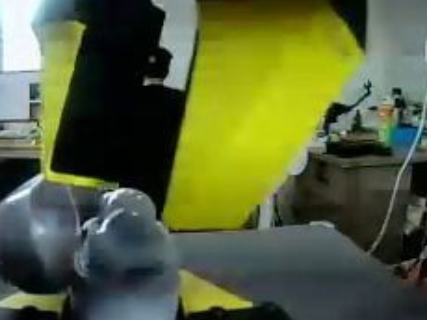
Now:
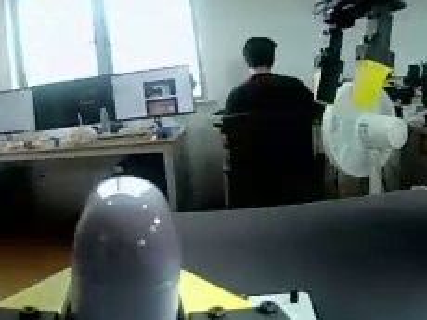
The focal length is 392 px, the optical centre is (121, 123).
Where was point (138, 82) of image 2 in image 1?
[24, 83]
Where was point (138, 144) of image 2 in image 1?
[16, 147]
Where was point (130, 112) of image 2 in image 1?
[13, 113]
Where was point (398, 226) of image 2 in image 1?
[297, 276]
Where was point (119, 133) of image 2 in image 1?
out of view
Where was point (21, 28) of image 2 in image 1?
out of view
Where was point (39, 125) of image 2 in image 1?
out of view
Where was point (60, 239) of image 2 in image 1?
out of view
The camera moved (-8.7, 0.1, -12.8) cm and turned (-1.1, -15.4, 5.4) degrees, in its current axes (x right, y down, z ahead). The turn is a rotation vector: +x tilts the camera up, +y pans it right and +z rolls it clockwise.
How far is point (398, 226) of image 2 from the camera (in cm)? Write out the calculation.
Match in image 1: (297, 276)
Lens distortion: too large to triangulate
Estimated depth ~ 51.9 cm
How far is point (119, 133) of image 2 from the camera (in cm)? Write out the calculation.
Match in image 1: out of view, so can't triangulate
Estimated depth ~ 261.4 cm
